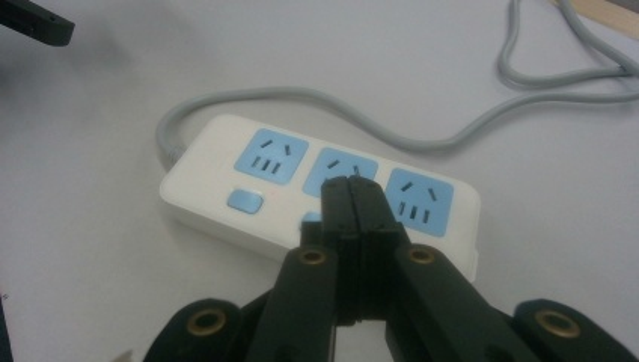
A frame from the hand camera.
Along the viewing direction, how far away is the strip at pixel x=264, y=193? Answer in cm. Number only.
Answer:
17.5
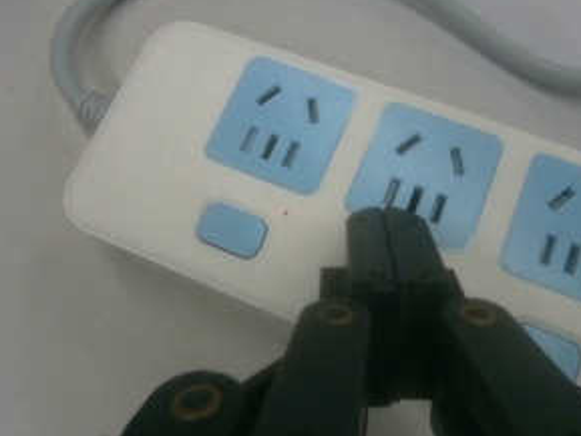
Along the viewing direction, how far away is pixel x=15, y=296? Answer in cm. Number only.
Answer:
15.6
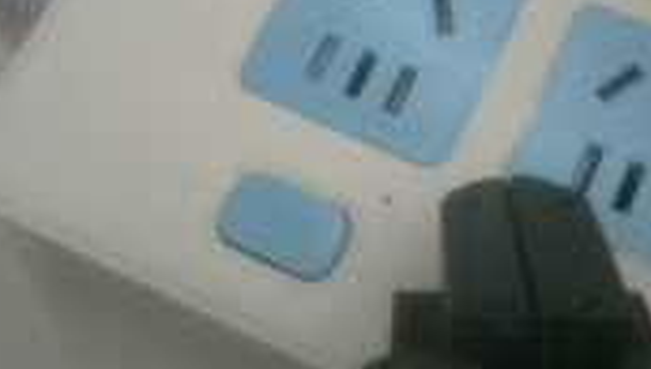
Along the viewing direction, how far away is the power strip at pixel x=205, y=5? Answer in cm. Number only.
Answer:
12.8
